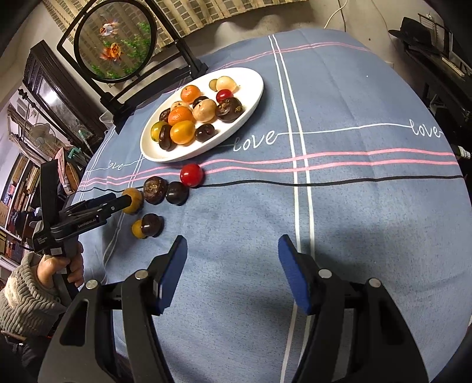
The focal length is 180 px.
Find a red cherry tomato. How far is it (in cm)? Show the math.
Pixel: (191, 173)
Opposite edges: (181, 169), (202, 180)
Size in the image = sqrt((202 - 181)^2 + (180 - 169)^2) = 24 px
True size: about 3.2 cm
Distance = focal length * true size / size in the image = 180 * 3.2 / 24 = 24.0 cm
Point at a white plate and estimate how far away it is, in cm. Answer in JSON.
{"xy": [250, 81], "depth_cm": 28.7}
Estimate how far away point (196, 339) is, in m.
0.140
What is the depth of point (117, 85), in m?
1.058
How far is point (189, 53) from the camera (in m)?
0.377
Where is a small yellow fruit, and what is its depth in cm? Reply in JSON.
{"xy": [136, 232], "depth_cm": 23.0}
